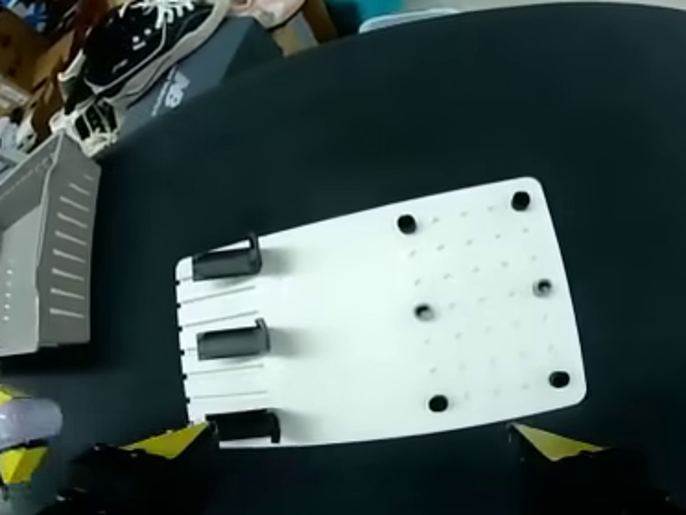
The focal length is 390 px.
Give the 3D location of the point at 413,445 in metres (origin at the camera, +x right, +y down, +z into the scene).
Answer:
(0.047, 0.127, 0.238)

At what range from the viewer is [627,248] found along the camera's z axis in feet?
0.73

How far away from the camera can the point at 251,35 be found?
589 millimetres

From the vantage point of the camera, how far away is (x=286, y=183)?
314mm

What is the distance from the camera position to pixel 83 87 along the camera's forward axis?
579mm

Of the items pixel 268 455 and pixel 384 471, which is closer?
pixel 384 471

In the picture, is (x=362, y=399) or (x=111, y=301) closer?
(x=362, y=399)

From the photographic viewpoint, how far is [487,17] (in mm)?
301

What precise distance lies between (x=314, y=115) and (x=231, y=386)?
0.772ft

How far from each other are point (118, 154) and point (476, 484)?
49.5 centimetres

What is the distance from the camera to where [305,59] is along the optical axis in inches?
13.63

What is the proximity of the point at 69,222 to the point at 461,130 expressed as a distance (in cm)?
40.1

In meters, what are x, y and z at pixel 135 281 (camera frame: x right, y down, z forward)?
(-0.205, 0.020, 0.345)

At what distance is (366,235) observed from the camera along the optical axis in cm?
27.5

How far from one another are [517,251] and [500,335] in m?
0.06

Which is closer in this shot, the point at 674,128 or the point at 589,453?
the point at 589,453

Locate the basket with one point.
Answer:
(32, 250)

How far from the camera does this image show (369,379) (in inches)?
9.88

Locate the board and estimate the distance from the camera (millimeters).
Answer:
(395, 312), 256 millimeters
